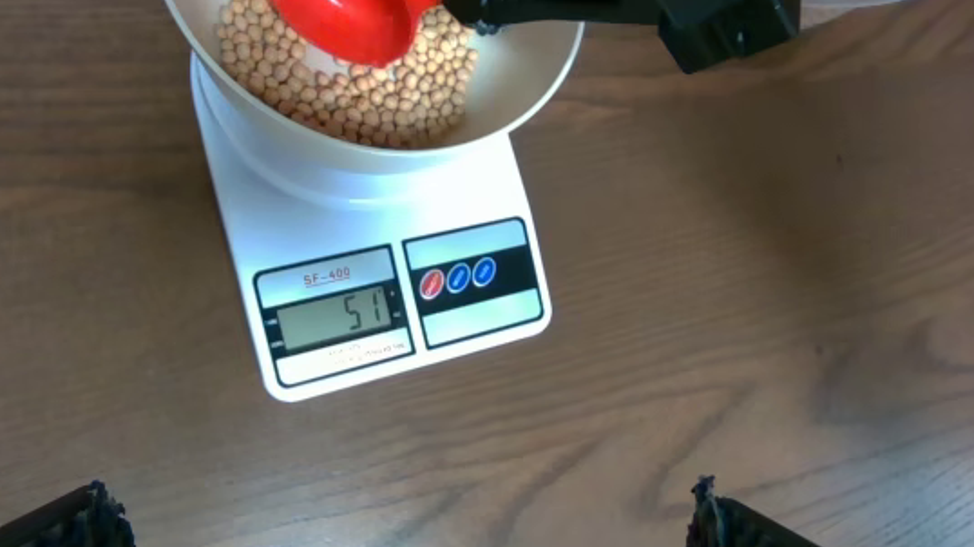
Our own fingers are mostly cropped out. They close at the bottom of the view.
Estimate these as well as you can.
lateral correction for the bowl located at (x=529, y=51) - right
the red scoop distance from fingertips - 0.212m
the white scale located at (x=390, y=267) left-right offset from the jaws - left 0.010m
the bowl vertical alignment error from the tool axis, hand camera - up 0.066m
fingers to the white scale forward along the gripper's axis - 0.198m
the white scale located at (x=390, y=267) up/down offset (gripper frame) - down 0.030m
